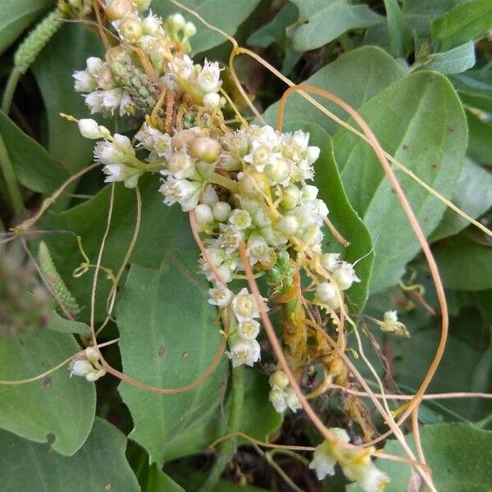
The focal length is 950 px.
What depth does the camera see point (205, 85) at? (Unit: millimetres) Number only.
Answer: 199
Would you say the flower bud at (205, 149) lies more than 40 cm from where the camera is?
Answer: No
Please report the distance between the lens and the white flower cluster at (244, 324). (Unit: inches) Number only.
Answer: 7.7
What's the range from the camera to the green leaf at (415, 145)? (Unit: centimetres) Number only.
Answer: 23.2
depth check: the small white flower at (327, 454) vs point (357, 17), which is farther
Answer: point (357, 17)
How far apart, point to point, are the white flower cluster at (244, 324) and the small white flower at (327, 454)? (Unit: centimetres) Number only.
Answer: 3.2
